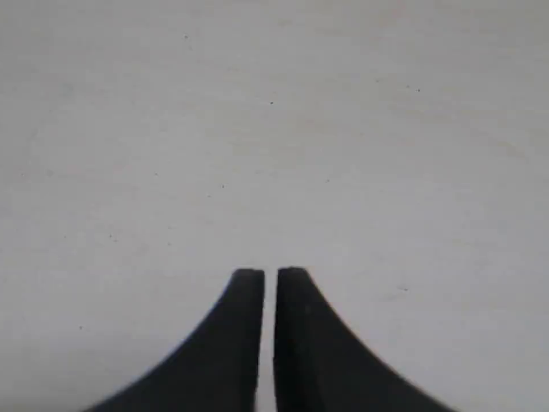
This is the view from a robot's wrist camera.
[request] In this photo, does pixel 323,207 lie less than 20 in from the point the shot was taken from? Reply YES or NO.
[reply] YES.
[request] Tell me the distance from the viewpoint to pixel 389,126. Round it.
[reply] It's roughly 24 cm from the lens.
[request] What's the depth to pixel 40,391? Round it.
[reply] About 20 cm.
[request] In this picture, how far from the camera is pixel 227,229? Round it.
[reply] It's about 22 cm away.
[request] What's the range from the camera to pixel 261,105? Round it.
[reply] 24 cm or so.
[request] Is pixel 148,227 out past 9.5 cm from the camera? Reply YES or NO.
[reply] YES.
